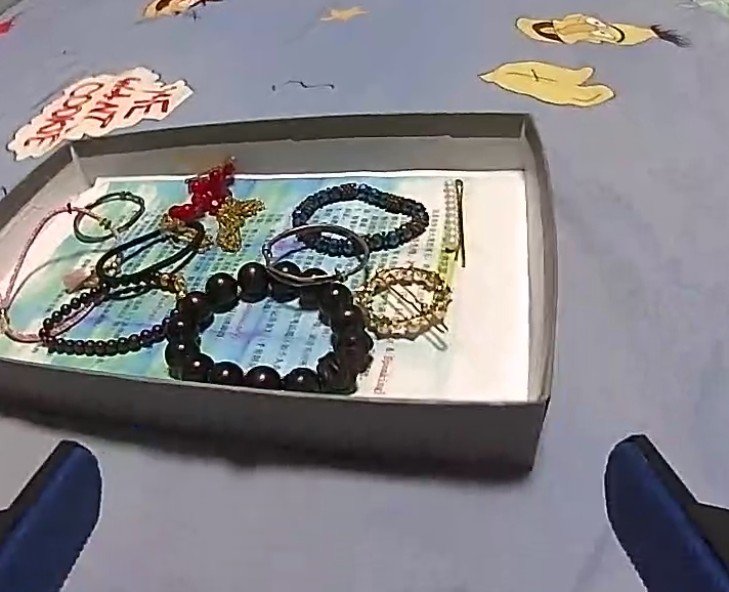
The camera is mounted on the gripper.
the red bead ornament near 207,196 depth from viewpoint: 34 cm.
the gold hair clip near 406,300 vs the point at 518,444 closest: The point at 518,444.
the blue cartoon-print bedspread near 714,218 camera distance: 29 cm.
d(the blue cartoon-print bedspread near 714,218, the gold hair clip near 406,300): 17 cm.
